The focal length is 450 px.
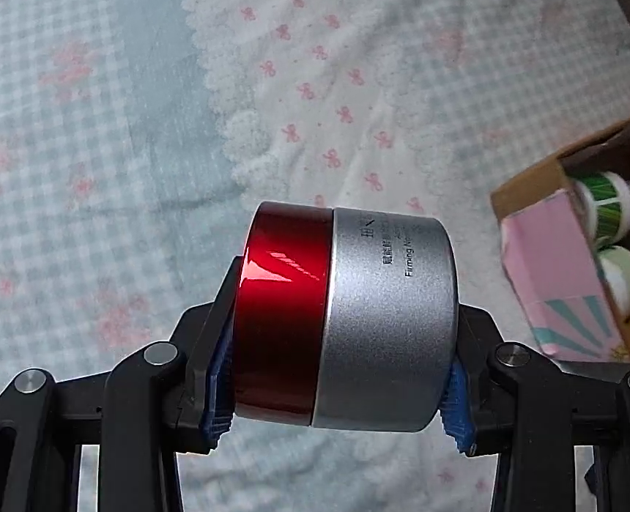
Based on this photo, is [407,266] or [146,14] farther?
[146,14]

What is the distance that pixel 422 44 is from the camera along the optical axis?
0.383 m

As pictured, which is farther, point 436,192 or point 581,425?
point 436,192

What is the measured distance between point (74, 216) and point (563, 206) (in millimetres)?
358

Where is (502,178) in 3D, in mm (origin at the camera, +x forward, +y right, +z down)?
(379, 169, -66)

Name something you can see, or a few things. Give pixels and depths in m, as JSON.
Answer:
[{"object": "cream jar", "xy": [349, 320], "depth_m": 0.087}, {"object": "bedspread", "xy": [9, 75], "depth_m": 0.305}]

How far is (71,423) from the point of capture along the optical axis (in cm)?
7.3

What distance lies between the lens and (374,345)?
8.7 cm

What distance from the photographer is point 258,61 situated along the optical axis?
35.2 cm

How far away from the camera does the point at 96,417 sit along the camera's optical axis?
0.242ft

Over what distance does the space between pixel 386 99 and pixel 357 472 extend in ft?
1.011

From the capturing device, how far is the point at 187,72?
0.340 metres

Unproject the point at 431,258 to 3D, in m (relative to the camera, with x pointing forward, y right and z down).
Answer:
(0.092, 0.024, 0.001)

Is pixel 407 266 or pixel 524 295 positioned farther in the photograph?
pixel 524 295

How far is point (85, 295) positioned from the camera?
30.0cm

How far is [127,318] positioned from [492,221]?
0.306 metres

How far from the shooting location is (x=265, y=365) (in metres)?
0.089

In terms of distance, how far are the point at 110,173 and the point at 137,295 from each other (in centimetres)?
9.5
